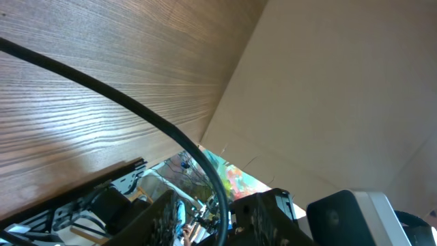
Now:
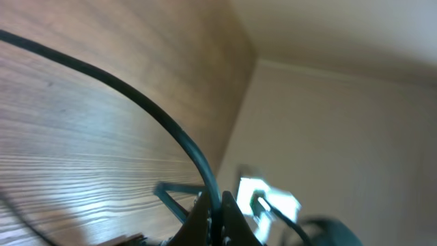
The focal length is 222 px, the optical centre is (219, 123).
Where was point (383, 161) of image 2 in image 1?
[409, 106]
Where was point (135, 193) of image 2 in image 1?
[132, 121]
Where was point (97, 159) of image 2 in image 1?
[79, 87]
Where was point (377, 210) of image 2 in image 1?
[382, 153]
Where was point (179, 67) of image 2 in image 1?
out of view
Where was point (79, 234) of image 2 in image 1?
[72, 166]
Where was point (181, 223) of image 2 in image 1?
[181, 145]
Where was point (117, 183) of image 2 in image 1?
[109, 112]
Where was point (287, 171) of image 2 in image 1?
[299, 103]
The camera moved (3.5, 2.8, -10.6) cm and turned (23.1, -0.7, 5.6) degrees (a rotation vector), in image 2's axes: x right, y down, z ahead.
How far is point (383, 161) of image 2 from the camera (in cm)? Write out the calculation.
In image 1: (409, 106)
Lens distortion: small
Corrected for the turn = (409, 106) rotated by (-23.1, 0.7, -5.6) degrees = (422, 178)
Shift in x = 422 − 383 = 39 px
Pixels from centre = 422 − 219 = 203 px
Depth = (focal length × move right − pixels from centre × move ahead) / shift = (222 × 3.5 − 203 × (-10.6)) / 39 = (777 − (-2151.8)) / 39 = 2928.8 / 39 = 75.1 cm
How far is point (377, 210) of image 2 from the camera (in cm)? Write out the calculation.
In image 1: (382, 153)
Lens distortion: small
Corrected for the turn = (382, 153) rotated by (-23.1, 0.7, -5.6) degrees = (416, 236)
Shift in x = 416 − 377 = 39 px
Pixels from centre = 416 − 219 = 197 px
Depth = (focal length × move right − pixels from centre × move ahead) / shift = (222 × 3.5 − 197 × (-10.6)) / 39 = (777 − (-2088.2)) / 39 = 2865.2 / 39 = 73.5 cm
